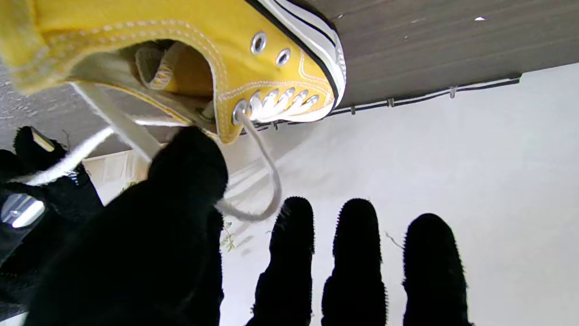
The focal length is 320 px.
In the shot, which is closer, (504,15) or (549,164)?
(504,15)

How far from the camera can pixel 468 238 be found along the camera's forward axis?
38.9 cm

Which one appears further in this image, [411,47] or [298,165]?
[298,165]

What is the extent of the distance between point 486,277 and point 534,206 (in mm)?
97

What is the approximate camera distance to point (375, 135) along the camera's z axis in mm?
440

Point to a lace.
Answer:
[276, 180]

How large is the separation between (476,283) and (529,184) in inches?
5.09

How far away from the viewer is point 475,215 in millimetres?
390

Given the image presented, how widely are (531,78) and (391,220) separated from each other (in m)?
0.229

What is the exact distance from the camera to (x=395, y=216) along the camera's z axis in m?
0.418

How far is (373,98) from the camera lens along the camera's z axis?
1.362 ft

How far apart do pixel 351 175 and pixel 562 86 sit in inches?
10.02

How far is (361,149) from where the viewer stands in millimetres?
443

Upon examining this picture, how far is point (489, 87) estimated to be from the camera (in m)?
0.398

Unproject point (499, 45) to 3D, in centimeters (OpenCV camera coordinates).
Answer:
(17.5, -9.8, 27.7)

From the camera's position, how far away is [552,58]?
0.339 m

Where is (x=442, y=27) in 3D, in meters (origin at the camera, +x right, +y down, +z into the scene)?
(0.104, -0.093, 0.226)
